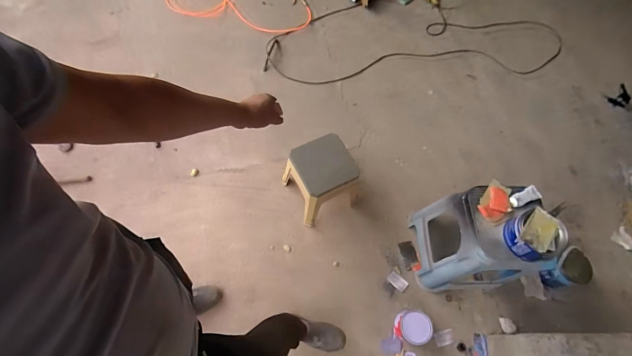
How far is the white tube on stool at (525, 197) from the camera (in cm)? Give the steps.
Edge pixels: (509, 202), (538, 191)
True size across the line of sight ≈ 11.0 cm
Size in the image = sqrt((538 - 509)^2 + (202 - 191)^2) = 31 px
Focal length ≈ 320 px
Depth = focal length * true size / size in the image = 320 * 11.0 / 31 = 113.5 cm
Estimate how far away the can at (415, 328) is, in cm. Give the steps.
Edge pixels: (393, 327), (433, 327)
True size across the line of sight ≈ 16.8 cm
Size in the image = 433 - 393 = 40 px
Depth = focal length * true size / size in the image = 320 * 16.8 / 40 = 134.4 cm
